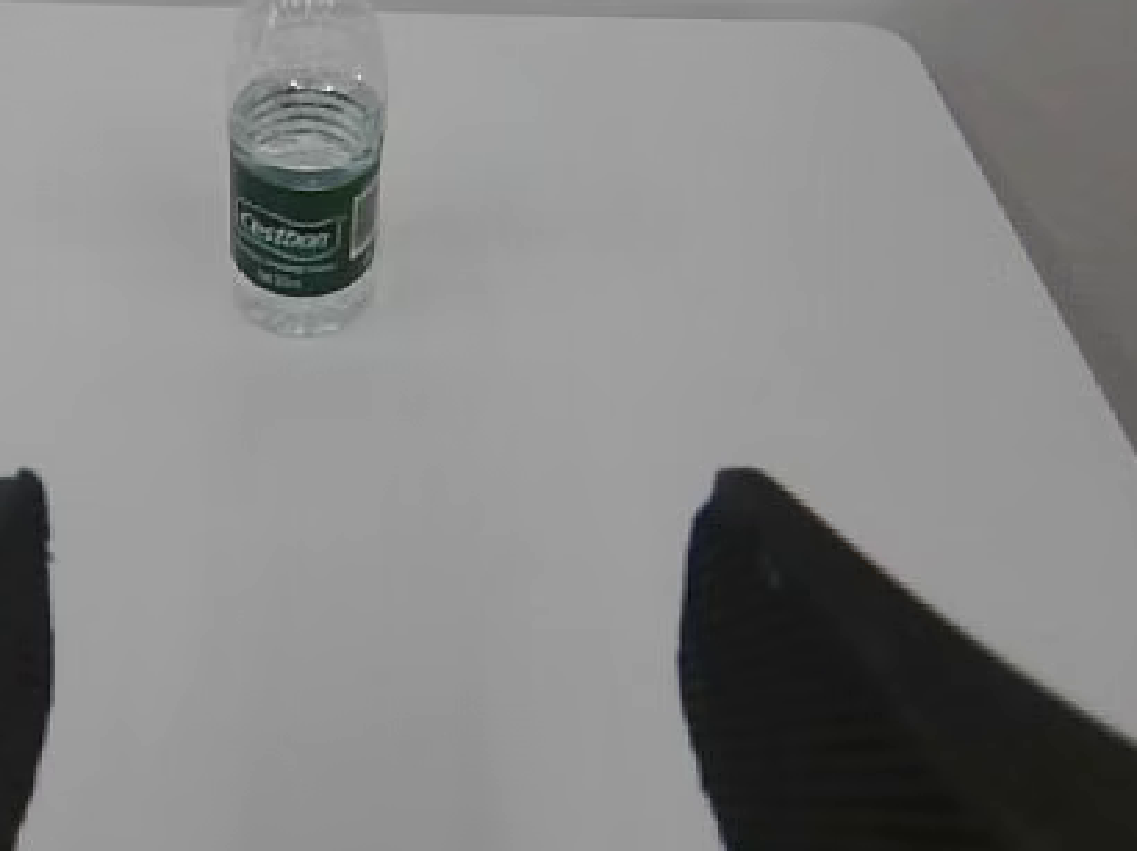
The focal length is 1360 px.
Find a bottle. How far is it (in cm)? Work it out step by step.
Pixel: (306, 117)
Endpoints: (228, 112), (386, 112)
Apparent size = 386 − 228 = 158 px
Actual size ≈ 5.7 cm
Depth = focal length × actual size ÷ apparent size = 1360 × 5.7 ÷ 158 = 49.1 cm
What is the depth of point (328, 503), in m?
0.483
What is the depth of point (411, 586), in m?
0.457
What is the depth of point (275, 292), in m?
0.526
